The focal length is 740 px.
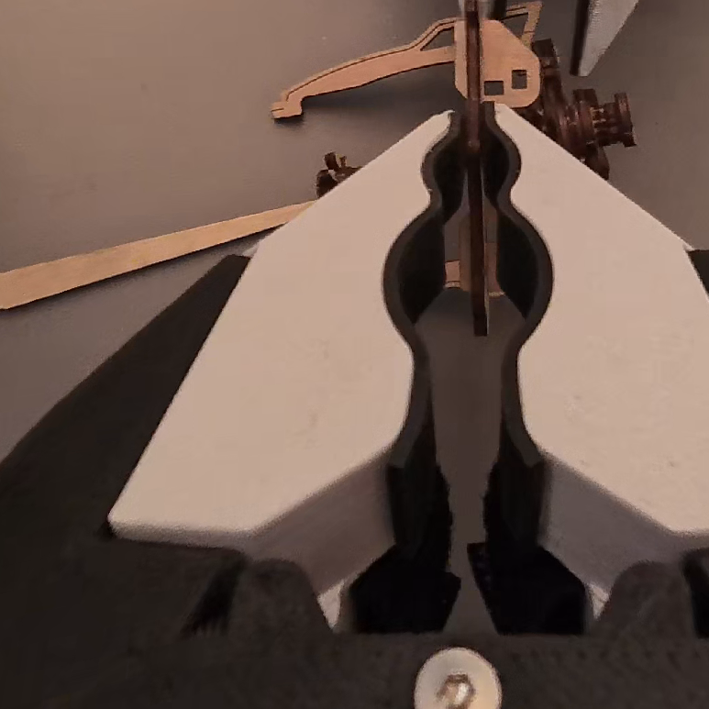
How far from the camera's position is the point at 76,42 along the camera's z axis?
19.4cm

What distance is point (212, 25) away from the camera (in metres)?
0.20

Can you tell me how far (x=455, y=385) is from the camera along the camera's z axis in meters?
0.21

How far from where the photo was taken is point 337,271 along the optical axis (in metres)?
0.10
